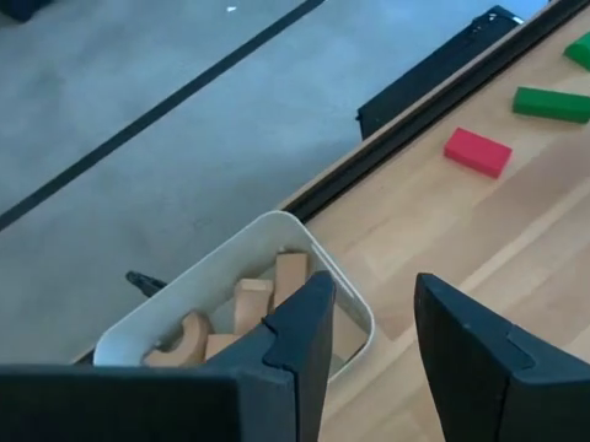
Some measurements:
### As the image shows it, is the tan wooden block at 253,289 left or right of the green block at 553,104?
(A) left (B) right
(A) left

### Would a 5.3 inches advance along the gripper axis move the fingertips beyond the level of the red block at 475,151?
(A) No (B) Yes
(A) No

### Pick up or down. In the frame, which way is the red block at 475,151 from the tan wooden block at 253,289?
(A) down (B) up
(B) up

